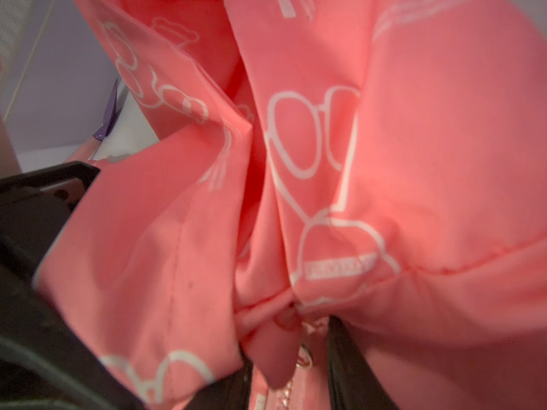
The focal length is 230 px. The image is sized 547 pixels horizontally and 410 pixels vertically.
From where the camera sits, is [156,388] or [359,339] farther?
[359,339]

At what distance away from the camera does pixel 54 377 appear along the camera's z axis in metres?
0.065

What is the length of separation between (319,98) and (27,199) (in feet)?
0.383

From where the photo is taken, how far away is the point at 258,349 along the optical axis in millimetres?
72

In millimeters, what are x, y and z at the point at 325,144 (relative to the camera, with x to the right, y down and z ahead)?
(17, -18, 73)

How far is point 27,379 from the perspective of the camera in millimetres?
83

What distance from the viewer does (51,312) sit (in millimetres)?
71

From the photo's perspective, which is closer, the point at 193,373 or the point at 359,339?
the point at 193,373

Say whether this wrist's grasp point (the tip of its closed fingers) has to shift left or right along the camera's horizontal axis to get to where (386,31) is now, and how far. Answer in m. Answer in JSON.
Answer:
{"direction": "right", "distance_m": 0.025}

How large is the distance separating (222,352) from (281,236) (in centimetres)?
3.4

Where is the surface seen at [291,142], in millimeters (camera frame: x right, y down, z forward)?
(6, -18, 72)

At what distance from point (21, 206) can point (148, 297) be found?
0.069 m

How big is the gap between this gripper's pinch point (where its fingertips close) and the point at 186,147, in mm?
87

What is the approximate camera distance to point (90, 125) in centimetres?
51.7

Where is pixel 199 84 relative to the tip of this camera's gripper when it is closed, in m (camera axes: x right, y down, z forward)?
(-0.039, -0.100, 0.008)

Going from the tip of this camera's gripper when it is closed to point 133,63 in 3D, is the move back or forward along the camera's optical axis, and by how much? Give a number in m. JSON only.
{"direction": "forward", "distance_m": 0.023}

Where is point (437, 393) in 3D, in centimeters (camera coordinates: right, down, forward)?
(5.5, 5.9, 7.4)

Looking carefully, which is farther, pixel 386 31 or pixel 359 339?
pixel 359 339

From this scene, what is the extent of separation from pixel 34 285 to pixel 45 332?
0.017 metres

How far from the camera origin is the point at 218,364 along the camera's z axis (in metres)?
0.061

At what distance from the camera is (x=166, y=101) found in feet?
0.406

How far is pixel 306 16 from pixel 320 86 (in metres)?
0.029

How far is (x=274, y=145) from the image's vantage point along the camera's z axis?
72 mm

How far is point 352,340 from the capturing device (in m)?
0.079
